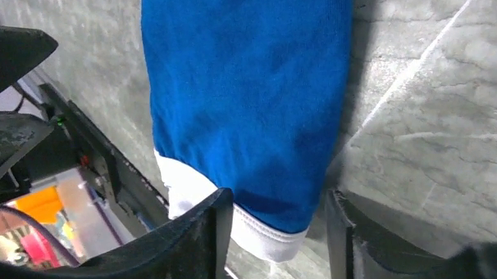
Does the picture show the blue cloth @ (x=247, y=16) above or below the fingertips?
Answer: above
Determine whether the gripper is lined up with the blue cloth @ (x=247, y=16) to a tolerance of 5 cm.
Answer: no
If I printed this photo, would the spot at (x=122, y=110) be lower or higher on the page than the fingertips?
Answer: higher
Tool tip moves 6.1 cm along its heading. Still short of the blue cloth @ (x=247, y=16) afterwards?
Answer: no
